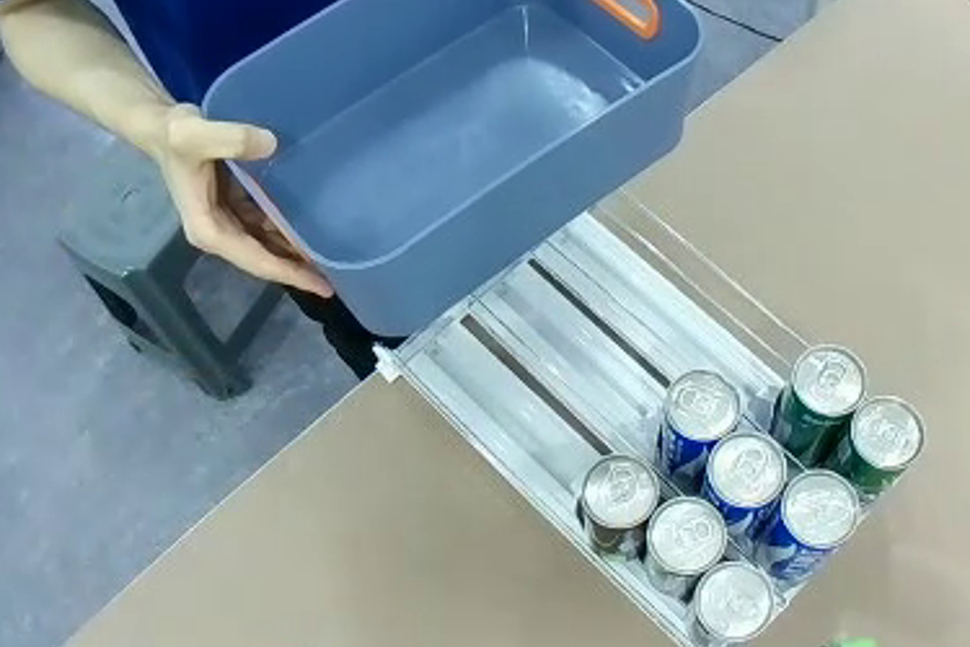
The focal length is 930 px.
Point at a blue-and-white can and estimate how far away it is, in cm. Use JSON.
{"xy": [818, 511], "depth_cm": 57.9}
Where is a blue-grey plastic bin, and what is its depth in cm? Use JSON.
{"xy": [479, 94], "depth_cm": 64.1}
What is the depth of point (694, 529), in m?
0.597
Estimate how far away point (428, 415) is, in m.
0.771
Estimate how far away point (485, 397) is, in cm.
76.9
